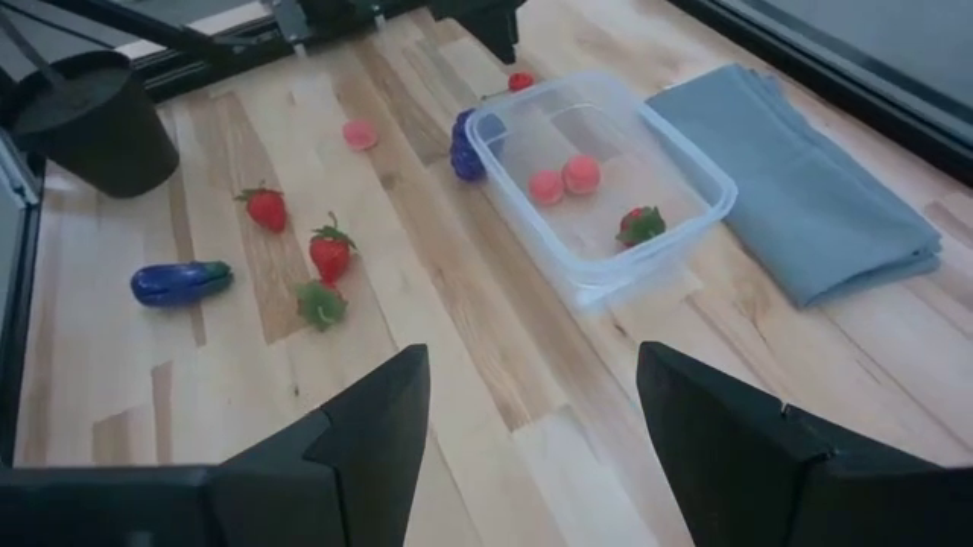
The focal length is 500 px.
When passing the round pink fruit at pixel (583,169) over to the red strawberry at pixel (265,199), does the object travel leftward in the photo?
yes
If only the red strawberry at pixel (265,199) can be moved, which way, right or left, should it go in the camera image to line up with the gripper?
right
